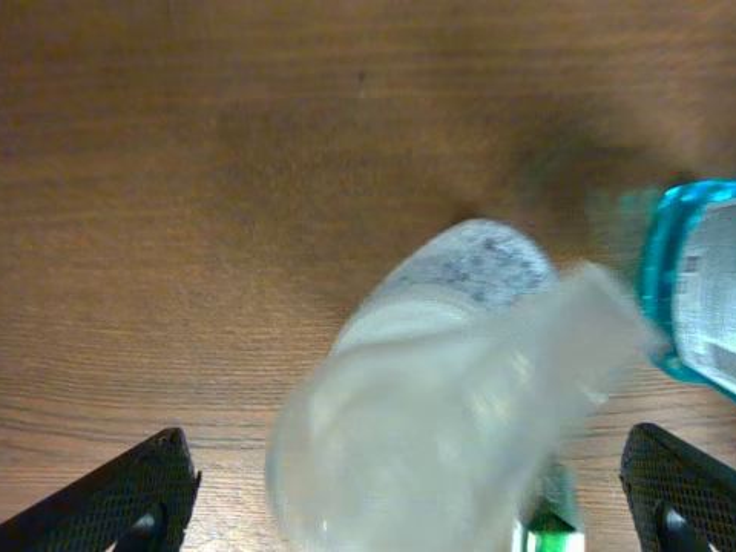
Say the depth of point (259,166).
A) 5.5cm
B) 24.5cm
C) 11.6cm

B

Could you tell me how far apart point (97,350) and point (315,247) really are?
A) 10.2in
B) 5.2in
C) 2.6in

B

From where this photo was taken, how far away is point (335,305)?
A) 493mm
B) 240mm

B

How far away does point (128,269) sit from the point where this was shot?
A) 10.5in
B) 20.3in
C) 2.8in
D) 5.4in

A

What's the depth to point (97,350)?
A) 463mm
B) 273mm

B

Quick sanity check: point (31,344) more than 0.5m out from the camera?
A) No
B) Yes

A

